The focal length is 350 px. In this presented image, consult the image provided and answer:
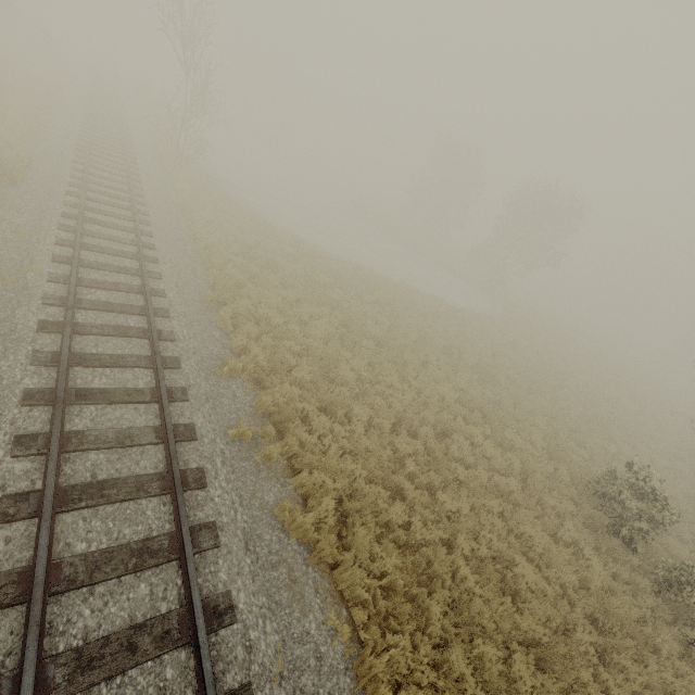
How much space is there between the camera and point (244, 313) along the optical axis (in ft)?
37.7

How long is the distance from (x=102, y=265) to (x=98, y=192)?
227 inches

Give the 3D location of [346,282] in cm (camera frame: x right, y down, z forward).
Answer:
(-3, -335, 1803)

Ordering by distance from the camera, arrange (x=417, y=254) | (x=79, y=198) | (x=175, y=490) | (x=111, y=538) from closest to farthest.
(x=111, y=538)
(x=175, y=490)
(x=79, y=198)
(x=417, y=254)

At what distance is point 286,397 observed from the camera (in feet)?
30.1

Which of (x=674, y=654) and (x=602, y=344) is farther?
(x=602, y=344)

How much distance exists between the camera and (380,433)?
32.0 feet

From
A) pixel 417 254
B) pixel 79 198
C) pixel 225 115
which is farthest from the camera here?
pixel 225 115

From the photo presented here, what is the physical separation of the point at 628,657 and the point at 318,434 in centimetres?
749

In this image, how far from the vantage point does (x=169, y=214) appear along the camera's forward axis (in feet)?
48.9

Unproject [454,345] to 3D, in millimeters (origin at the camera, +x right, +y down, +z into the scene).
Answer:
(5382, -82, 17484)

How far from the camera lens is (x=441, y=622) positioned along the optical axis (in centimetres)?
616

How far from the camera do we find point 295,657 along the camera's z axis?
4.61 meters

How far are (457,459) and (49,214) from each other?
14.3 metres

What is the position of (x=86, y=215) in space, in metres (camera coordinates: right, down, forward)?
(-8.54, -4.32, 11.37)

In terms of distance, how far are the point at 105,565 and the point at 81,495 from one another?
3.50 ft

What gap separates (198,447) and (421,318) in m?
14.0

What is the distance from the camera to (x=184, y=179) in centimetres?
2041

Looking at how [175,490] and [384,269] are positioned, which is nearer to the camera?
[175,490]

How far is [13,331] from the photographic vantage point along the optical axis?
6.63m

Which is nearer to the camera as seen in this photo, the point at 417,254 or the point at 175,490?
the point at 175,490

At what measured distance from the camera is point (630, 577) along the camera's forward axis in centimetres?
923
